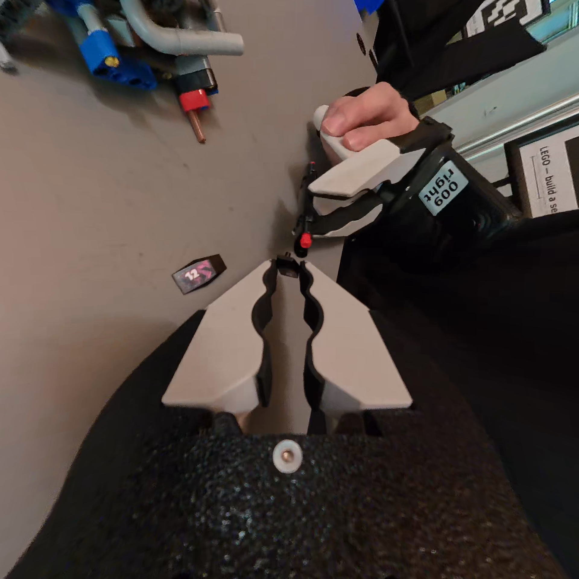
1. I want to know how far the assembly seen at column 304, row 216 is from the sticker seen at column 199, row 274. Report lengths in cm. Leave out the unit.
6.6
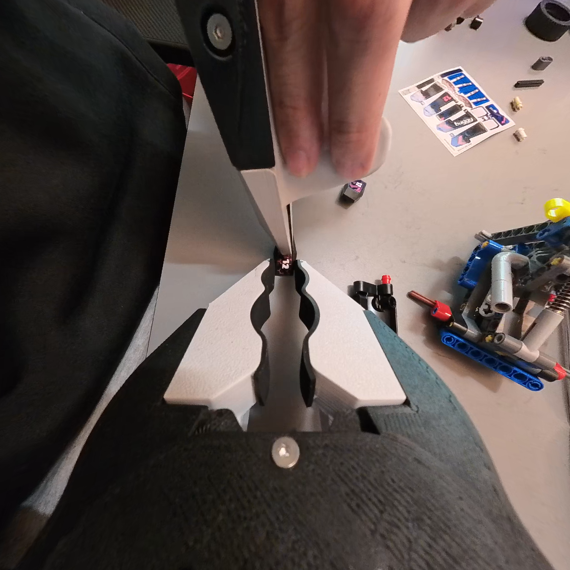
2. I want to know how far the small black block seen at column 284, row 266 is from the sticker sheet seen at column 456, row 109. Report lengths in cm. Leave out the unit.
22.4
